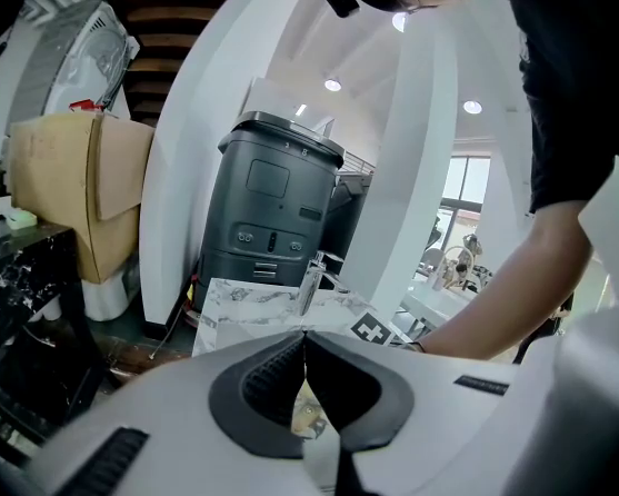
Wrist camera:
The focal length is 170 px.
Question: Distance of the spot at pixel (x=401, y=294) from camera < 1000 millimeters?
Answer: Yes

Question: Give me the depth of the spot at pixel (x=196, y=255). Give it in mm.
Answer: About 1043 millimeters from the camera.

Question: How far off is the spot at pixel (x=296, y=208) from whoever took this picture, in mm?
Answer: The camera is 707 millimeters from the spot at pixel (x=296, y=208).

Question: What's the distance from my viewpoint to the spot at pixel (x=327, y=177), in mm?
Answer: Depth: 740 millimeters.

Question: Could you estimate how far the grey bin at (x=269, y=206) is from the camera, in mm?
Answer: Roughly 653 millimeters from the viewpoint.

Question: From this vantage point, how far off is the spot at pixel (x=383, y=192), in mm?
Answer: Somewhere near 628 millimeters.

Question: How far back from the lens is the spot at pixel (x=382, y=196), in mm?
Answer: 631 millimeters from the camera.

Question: Any idea how far the spot at pixel (x=327, y=177) is from the grey bin at (x=269, y=206), in mm?
Answer: Just about 303 millimeters.

